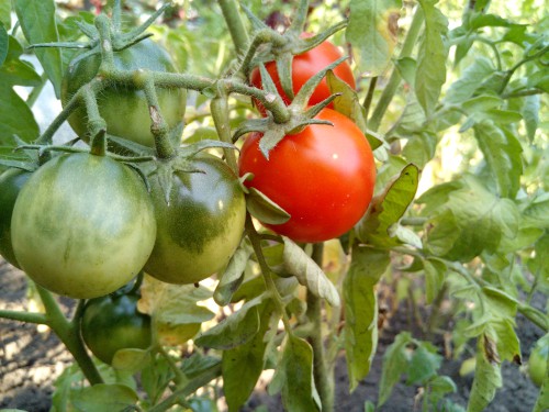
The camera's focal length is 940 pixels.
the red tomato @ column 315, row 177 depth from viewpoint (centimetres): 36.5
the serrated leaf @ column 361, row 310 range from camera (centimetres): 45.2
length (the serrated leaf @ column 361, row 310) (centimetres): 7.0
the ripening tomato @ column 82, row 225 grasp width (centimetres): 4.9
the red tomato @ column 315, row 177 width (real) (centimetres): 5.3
the ripening tomato @ column 82, row 225 distance to camera (centimetres): 31.0
